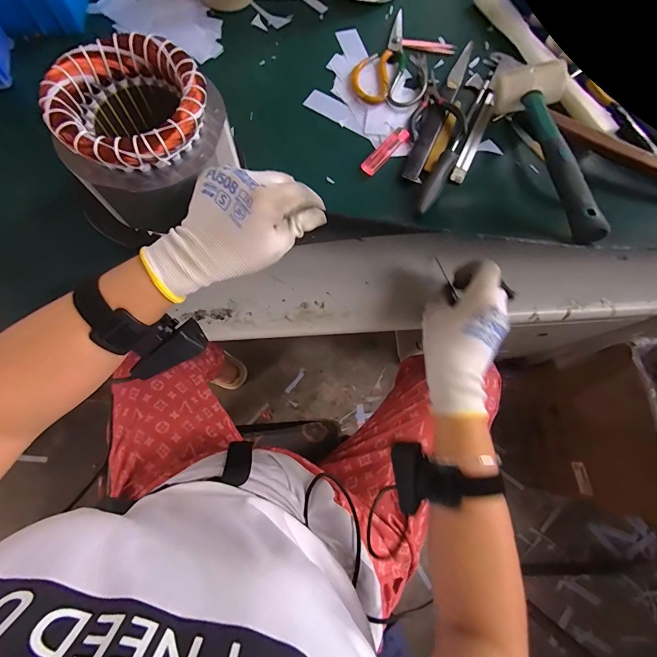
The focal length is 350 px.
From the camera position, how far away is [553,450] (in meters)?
0.969

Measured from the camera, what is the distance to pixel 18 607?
0.174m

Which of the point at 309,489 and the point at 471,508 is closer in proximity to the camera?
the point at 471,508

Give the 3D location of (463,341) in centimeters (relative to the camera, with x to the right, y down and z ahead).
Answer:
(12.4, 1.2, 32.1)

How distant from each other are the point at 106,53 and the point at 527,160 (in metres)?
0.489

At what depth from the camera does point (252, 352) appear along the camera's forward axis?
3.723 ft

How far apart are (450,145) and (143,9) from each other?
48.1 centimetres

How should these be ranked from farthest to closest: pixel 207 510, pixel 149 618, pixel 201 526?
pixel 207 510, pixel 201 526, pixel 149 618

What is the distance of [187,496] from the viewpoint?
1.138 ft

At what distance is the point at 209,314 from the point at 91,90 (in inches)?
9.02

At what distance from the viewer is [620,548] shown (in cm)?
105.4

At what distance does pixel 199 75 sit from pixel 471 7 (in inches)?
19.79

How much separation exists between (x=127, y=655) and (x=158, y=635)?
0.015 metres

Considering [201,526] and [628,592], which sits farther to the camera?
[628,592]

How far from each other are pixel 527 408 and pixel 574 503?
0.314 metres

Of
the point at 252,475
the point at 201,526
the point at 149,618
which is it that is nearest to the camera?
the point at 149,618

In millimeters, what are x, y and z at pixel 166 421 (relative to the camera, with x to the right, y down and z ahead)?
(-249, 143, 540)

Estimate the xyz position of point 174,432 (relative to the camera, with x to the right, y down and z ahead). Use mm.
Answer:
(-235, 159, 537)

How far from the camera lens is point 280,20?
529 mm

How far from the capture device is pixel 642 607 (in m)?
1.002

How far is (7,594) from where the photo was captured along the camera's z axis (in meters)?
0.180

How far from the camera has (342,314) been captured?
40.3 centimetres

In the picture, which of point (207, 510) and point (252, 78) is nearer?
point (207, 510)
